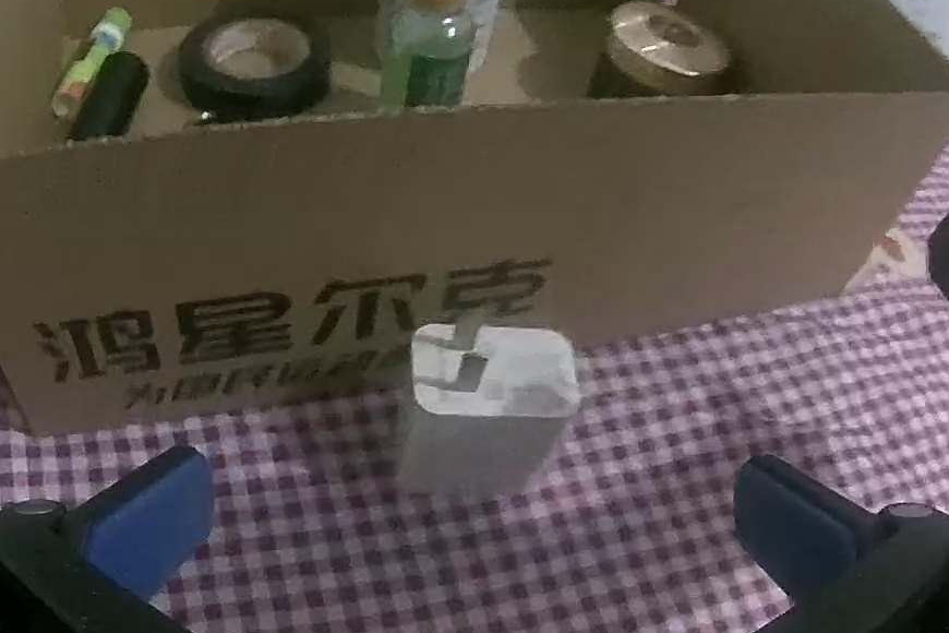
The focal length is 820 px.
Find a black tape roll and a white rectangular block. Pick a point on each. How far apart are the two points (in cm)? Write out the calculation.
Black tape roll: at (253, 68), depth ≈ 31.1 cm
White rectangular block: at (488, 411), depth ≈ 18.7 cm
Difference across the image ≈ 14.4 cm
Depth difference = 31.1 - 18.7 = 12.4 cm
Straight-line distance = √(difference across the image² + depth difference²) = √(14.4² + 12.4²) = 19.0 cm
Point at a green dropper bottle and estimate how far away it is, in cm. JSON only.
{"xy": [433, 40], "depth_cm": 26.6}
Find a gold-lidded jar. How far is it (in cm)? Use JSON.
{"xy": [673, 51], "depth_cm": 31.5}
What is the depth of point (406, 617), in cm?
19.2
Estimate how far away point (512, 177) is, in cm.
18.2
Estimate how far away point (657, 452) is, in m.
0.239
